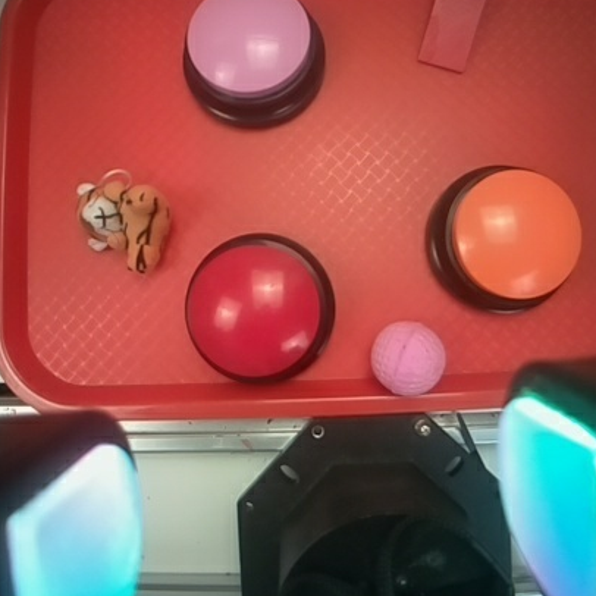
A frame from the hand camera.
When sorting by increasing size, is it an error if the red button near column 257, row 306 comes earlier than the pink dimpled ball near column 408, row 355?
Yes
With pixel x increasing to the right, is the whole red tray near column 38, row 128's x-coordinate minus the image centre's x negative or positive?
Negative
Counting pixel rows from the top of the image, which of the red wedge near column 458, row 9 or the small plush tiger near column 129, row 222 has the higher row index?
The small plush tiger
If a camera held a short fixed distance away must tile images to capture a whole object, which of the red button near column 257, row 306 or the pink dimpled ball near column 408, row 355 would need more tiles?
The red button
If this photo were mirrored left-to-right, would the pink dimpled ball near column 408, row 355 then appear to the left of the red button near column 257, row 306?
Yes
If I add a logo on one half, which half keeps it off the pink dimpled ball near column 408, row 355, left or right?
Left
